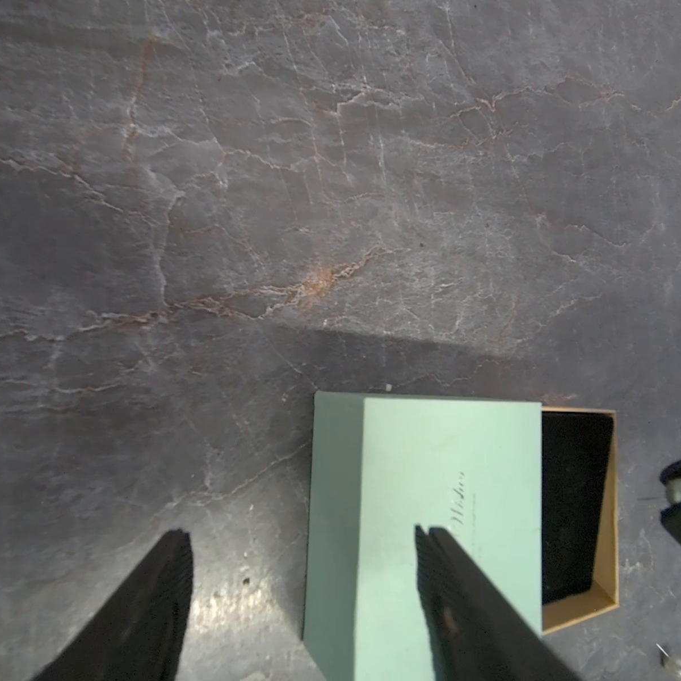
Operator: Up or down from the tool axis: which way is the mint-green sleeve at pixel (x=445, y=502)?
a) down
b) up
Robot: a)
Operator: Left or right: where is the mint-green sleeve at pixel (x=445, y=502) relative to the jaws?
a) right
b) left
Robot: a)
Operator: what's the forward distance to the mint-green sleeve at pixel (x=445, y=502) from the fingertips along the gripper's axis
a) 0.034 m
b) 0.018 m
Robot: a)
